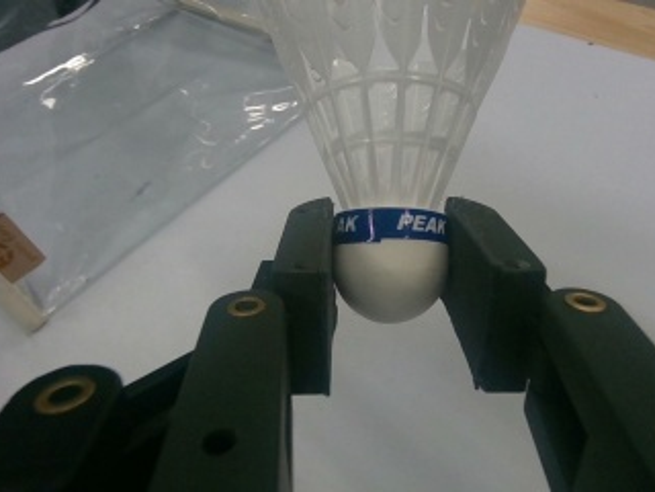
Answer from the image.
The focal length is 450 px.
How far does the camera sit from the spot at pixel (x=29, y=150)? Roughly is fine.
I'd estimate 315 mm.
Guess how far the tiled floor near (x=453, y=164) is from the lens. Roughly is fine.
I can't tell, because I don't see any tiled floor.
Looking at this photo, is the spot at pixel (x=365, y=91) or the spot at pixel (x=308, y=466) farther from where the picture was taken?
The spot at pixel (x=308, y=466) sits farther back.
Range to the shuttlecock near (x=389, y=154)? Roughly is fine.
About 95 mm.
